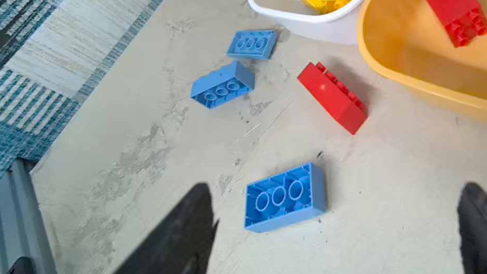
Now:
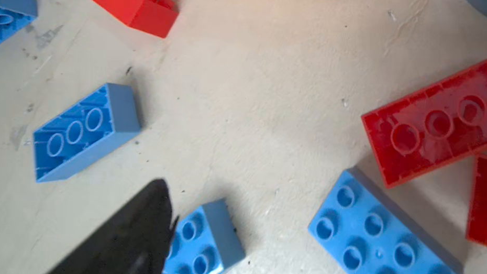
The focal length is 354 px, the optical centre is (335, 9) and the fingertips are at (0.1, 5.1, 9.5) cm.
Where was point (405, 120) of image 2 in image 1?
out of view
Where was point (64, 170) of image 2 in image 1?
[264, 226]
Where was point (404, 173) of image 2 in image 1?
out of view
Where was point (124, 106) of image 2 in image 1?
[318, 186]
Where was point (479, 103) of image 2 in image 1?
out of view
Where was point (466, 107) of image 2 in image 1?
out of view
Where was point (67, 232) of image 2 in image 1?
out of view
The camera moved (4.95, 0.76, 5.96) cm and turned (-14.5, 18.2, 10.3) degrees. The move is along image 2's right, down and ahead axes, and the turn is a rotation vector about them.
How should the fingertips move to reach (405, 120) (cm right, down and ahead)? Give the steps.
Same point in image 1: out of view, so can't triangulate
Depth: about 17.1 cm
Right of the camera: about 3.4 cm
Down from the camera: about 5.0 cm
Offset = (right, down, depth) - fingertips = (3.4, 5.0, 17.1) - (0.1, 5.1, 9.5) = (3.3, -0.1, 7.6) cm
Would the fingertips close on that exact spot? no
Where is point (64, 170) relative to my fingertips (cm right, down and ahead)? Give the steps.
Same point in image 1: (264, 226)
Lens distortion: small
Corrected for the turn = (264, 226) rotated by (14.5, -18.2, -10.3) degrees = (185, 150)
Shift in x = 185 - 64 = 121 px
Pixels from centre = 185 - 335 = -150 px
Depth = (focal length * move right - pixels from centre * move ahead) / shift = (354 * 4.95 - (-150) * 5.96) / 121 = (1752.3 - (-894)) / 121 = 2646.3 / 121 = 21.9 cm
Right of the camera: about -16.8 cm
Down from the camera: about 9.3 cm
Offset = (right, down, depth) - fingertips = (-16.8, 9.3, 21.9) - (0.1, 5.1, 9.5) = (-16.9, 4.2, 12.4) cm
Would the fingertips close on that exact spot? no
